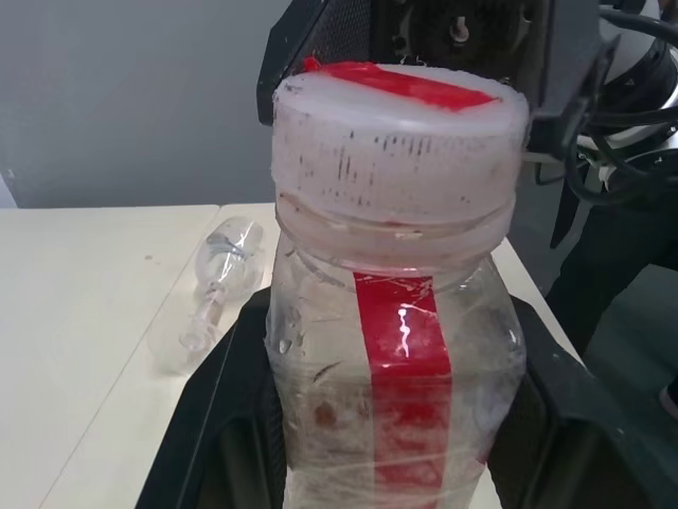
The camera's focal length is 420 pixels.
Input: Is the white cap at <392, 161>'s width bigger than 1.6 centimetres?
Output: yes
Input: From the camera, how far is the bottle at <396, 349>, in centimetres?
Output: It's roughly 5.8 centimetres from the lens.
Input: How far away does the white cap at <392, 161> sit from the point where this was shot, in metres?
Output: 0.054 metres from the camera.
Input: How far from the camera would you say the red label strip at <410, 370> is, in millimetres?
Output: The camera is 57 millimetres from the red label strip at <410, 370>.
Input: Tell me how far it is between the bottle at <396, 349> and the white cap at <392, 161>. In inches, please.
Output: I get 1.0 inches.
